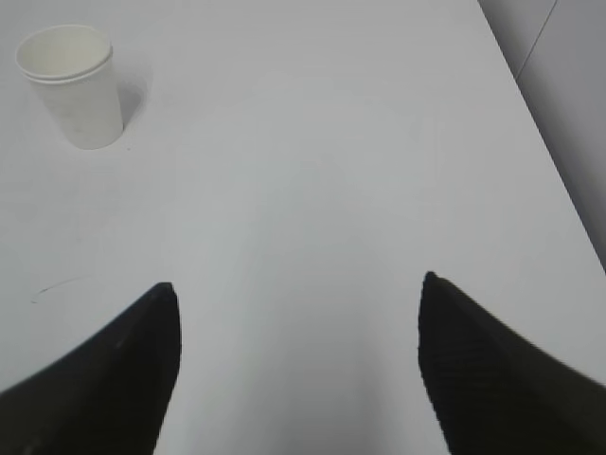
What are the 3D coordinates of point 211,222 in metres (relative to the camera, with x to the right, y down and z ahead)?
(-0.079, 0.010, 0.392)

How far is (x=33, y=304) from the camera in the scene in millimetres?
337

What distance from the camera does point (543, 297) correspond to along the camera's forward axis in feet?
1.218

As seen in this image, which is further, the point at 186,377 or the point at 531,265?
the point at 531,265

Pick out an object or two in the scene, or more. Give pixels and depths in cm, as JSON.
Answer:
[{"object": "cup", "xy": [75, 85], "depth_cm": 36.9}]

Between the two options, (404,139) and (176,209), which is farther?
(404,139)

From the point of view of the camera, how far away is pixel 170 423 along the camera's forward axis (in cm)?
29.6

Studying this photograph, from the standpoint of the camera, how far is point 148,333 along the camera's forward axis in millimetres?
96

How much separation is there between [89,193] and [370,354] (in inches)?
10.60

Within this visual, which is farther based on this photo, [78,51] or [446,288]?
[78,51]

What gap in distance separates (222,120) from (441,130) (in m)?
0.226

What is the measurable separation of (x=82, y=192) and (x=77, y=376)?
364 millimetres

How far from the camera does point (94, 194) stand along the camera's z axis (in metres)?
0.402

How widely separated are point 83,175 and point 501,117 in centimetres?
42.3

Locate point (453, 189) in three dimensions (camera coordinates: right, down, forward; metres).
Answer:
(0.138, -0.020, 0.435)

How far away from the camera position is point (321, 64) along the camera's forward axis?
0.541m

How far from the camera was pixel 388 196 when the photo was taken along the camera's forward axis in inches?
16.70

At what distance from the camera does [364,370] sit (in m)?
0.325
